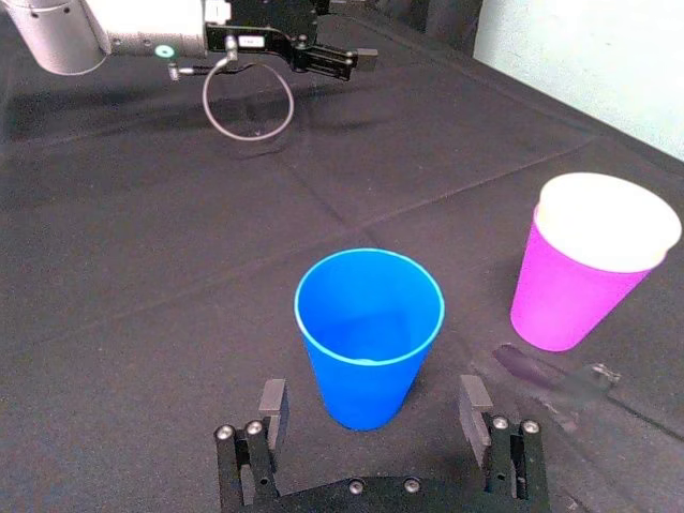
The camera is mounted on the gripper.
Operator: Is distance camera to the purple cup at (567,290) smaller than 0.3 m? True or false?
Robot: True
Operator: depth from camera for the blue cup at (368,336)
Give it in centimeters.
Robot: 24.1 cm
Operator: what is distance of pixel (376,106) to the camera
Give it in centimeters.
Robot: 50.0 cm
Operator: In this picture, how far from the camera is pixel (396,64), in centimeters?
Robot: 59.6 cm
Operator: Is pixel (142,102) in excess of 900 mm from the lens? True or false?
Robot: False
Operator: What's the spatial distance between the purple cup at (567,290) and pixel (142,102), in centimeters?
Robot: 49.8 cm
